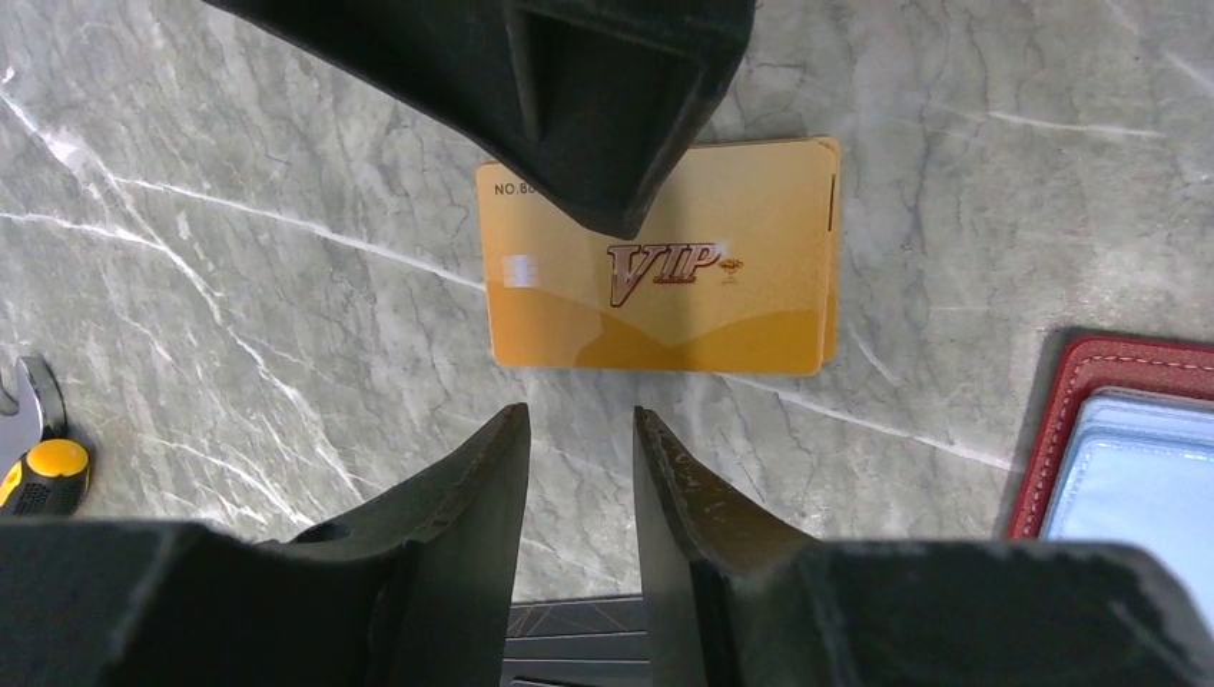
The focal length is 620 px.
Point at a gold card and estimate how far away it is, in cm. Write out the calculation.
Position in the image: (706, 296)
Endpoints: (485, 279), (836, 254)
Span in the image = √((836 − 485)² + (279 − 254)²) = 352 px
True span ≈ 8.9 cm
Depth = focal length × true span / span in the image = 620 × 8.9 / 352 = 15.7 cm
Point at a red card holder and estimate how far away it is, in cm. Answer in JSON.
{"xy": [1105, 361], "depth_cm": 13.2}
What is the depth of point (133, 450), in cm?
24.3
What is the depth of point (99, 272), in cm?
22.4
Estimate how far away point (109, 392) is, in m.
0.238
